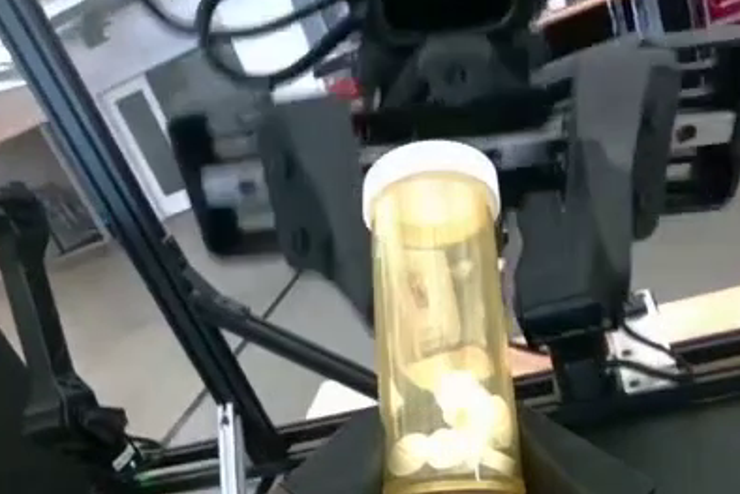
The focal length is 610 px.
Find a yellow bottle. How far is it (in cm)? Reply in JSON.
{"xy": [453, 474], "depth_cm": 9.0}
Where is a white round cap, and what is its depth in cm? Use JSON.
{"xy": [438, 154], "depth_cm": 11.3}
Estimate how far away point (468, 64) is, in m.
0.192
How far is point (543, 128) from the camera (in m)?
0.194
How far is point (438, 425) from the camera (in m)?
0.094
